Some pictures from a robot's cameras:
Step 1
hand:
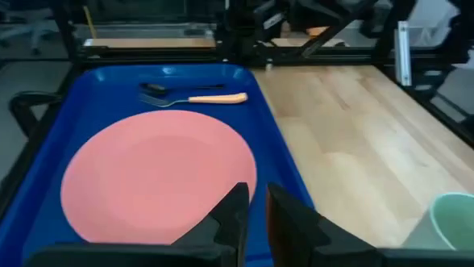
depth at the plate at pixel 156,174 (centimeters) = 37.7
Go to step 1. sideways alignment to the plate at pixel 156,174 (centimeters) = left by 11.9
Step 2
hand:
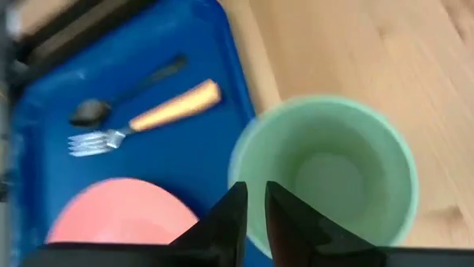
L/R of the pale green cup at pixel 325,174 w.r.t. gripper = right
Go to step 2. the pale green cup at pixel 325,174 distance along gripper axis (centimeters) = 9.9
